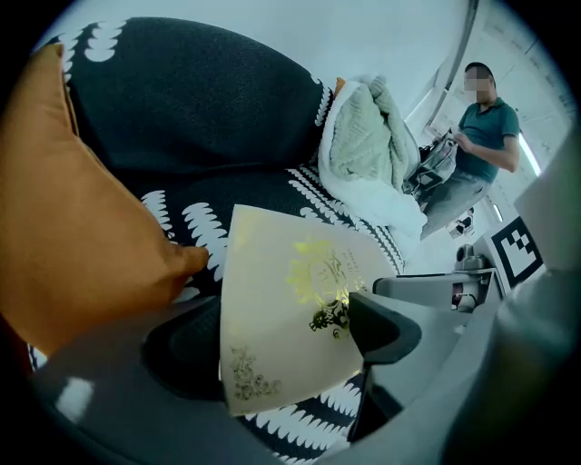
- Which of these is closer to the viewer: pixel <364, 147> or pixel <228, 176>?
- Of pixel <364, 147> and pixel <228, 176>, nearest the camera position is pixel <228, 176>.
- How far off is pixel <319, 214> from pixel <388, 286>? Measure in mm.
- Pixel <388, 286> and pixel <319, 214> sit about 217 millimetres from each other.
- Pixel <319, 214> is how far from the camera? Measure in mm.
- The camera depth at pixel <319, 214> is 310 millimetres.
- Distance from camera: which is greater, pixel <388, 286> or pixel <279, 108>?
- Measured from the camera, the farther of pixel <388, 286> and pixel <279, 108> is pixel <279, 108>.
- Distance of pixel <228, 176> relative to pixel <279, 108>? Measure in mm.
- The real-world distance between pixel <279, 108> and pixel <228, 176> is approximately 199 millimetres.
- which is nearer, pixel <285, 100> or pixel <200, 268>
- Depth-wise, of pixel <285, 100> and pixel <200, 268>, the nearer is pixel <200, 268>.
